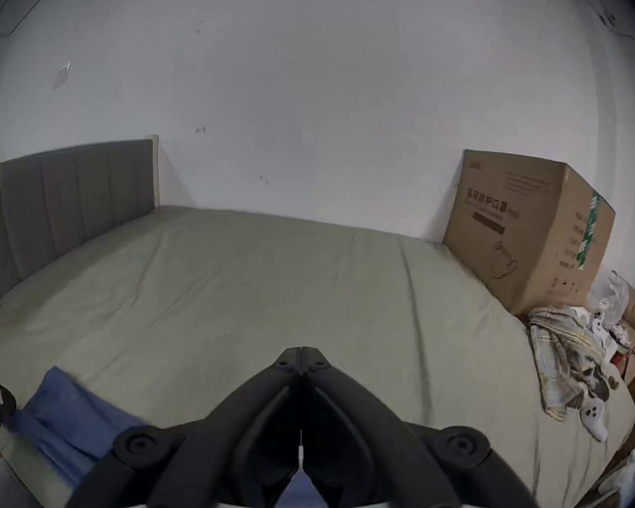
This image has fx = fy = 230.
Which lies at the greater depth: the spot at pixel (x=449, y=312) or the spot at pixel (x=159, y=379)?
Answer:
spot at pixel (x=449, y=312)
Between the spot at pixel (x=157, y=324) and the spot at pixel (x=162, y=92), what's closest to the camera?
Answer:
spot at pixel (x=157, y=324)
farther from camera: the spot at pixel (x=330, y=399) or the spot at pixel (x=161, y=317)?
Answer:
spot at pixel (x=161, y=317)
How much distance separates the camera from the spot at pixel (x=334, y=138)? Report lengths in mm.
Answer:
921
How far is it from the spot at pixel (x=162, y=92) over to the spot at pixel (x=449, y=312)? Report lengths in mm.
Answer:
1482
